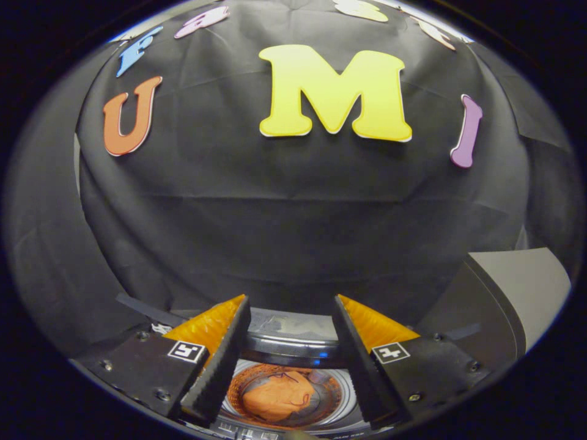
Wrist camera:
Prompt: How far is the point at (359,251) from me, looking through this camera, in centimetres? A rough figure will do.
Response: 58 cm

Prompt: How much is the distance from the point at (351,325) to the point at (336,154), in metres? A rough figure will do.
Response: 0.43 m

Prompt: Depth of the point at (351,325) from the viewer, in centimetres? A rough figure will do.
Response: 10 cm

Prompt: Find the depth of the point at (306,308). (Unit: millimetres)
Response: 732 mm

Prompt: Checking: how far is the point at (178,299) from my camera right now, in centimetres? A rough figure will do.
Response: 79 cm

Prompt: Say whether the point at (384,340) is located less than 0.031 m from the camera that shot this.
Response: no

